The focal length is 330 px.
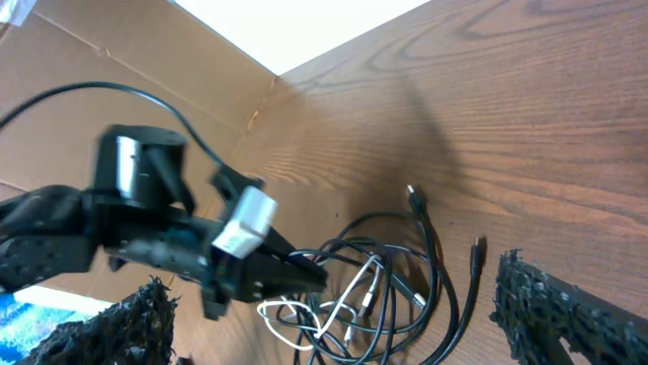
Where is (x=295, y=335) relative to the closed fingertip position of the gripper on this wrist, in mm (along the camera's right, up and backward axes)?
(-33, -163, -325)

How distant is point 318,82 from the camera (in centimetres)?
75.1

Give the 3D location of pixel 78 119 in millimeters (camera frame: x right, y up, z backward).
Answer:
(-591, 150, -793)

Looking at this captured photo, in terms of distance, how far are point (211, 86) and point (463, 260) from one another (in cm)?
87.0

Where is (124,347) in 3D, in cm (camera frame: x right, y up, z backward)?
(-4.6, -3.9, -7.6)

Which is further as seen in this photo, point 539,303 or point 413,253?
point 413,253

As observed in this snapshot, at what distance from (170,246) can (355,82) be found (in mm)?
450

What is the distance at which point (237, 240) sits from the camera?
9.45 inches

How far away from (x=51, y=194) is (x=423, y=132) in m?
0.387

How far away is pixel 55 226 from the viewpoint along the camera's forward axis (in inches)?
9.87

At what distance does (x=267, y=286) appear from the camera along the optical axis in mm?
279

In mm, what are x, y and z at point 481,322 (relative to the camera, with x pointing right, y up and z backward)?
(126, -111, -255)

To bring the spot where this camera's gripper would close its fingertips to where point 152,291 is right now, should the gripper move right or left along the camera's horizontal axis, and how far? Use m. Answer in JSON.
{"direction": "left", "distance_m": 0.046}

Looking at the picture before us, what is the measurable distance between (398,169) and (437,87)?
0.393ft

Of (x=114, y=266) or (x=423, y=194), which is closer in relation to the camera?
(x=114, y=266)

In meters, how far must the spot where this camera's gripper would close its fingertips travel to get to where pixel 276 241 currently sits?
0.206

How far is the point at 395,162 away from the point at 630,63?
0.231 meters

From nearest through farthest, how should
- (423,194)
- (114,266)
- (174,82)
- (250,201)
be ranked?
(250,201)
(114,266)
(423,194)
(174,82)

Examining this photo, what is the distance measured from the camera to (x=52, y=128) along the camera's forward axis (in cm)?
76.8

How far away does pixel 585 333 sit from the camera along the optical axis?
0.206 feet

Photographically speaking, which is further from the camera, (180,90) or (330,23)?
(180,90)

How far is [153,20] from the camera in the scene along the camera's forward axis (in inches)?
34.08

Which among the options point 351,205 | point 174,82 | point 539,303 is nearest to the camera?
point 539,303

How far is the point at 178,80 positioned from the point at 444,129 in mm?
785

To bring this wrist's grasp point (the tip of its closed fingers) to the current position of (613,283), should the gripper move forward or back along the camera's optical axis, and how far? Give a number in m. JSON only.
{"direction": "forward", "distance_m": 0.112}

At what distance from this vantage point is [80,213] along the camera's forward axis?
0.270m

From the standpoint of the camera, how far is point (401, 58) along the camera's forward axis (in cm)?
52.2
